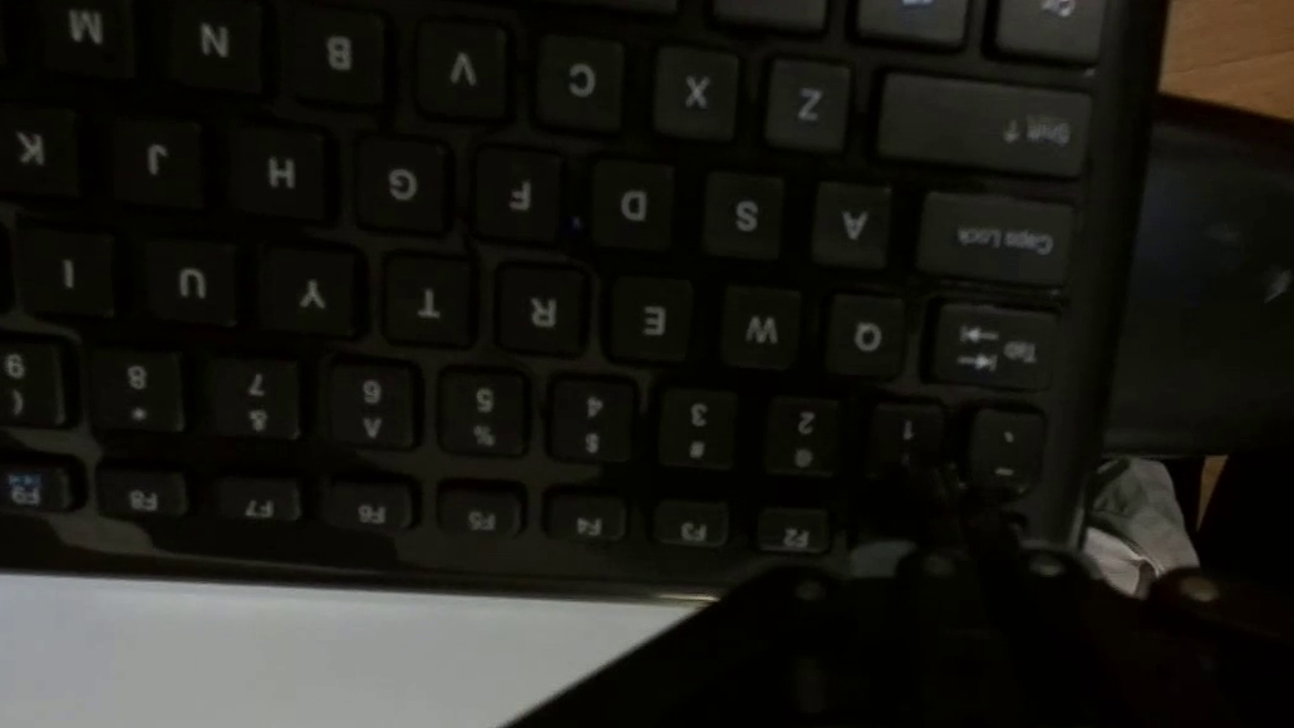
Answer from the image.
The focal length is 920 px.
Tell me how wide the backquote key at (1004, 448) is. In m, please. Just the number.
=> 0.014
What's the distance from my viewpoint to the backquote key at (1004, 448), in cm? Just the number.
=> 17.1
